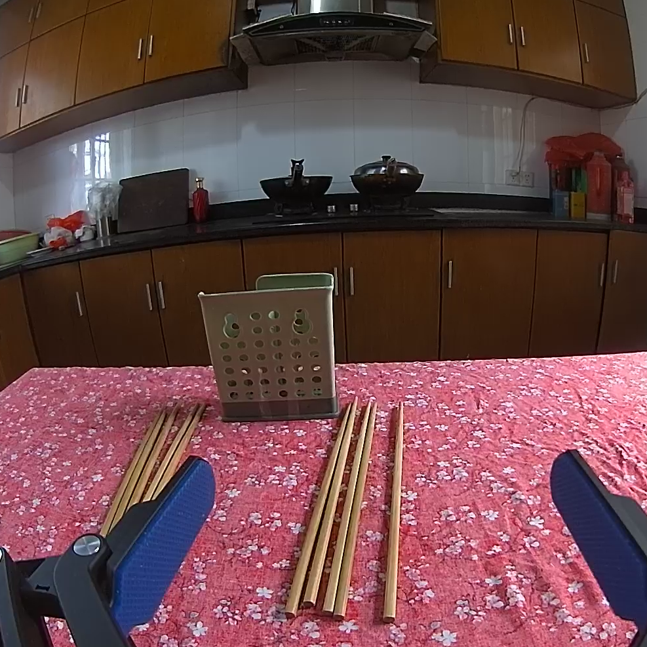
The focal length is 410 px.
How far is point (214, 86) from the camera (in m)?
1.567
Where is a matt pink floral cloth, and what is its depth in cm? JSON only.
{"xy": [506, 638], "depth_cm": 18.2}
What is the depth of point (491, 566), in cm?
23.7
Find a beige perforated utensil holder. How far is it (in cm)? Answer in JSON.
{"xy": [269, 337], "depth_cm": 38.8}
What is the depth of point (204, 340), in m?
1.531
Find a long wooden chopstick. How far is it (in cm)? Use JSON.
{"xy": [335, 452], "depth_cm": 36.0}
